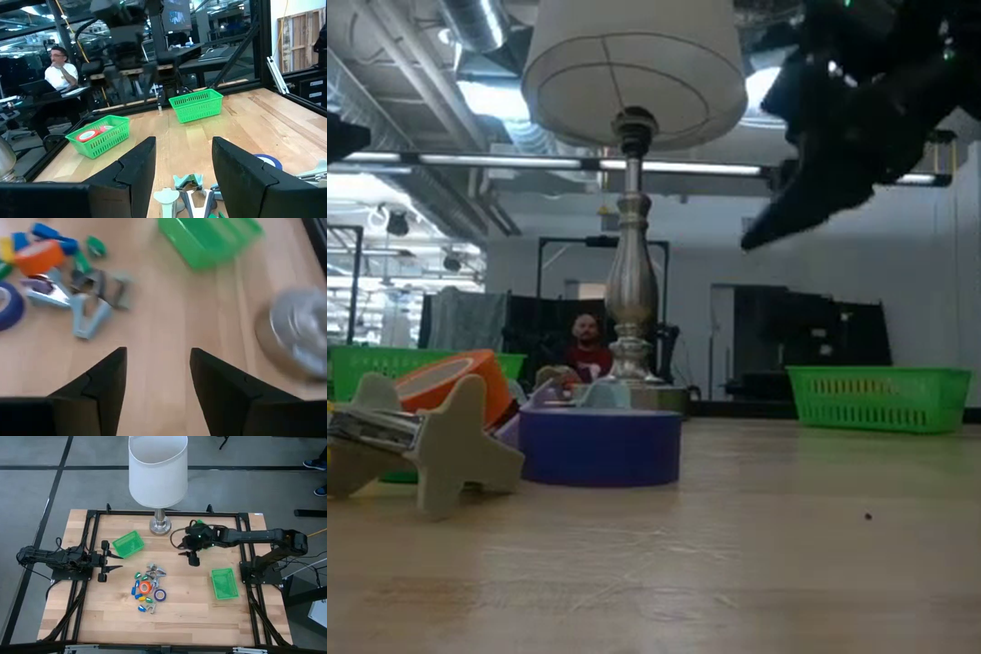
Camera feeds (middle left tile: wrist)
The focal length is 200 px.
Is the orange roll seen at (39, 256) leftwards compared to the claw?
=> Yes
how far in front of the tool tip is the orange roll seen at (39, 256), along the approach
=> 17.4 centimetres
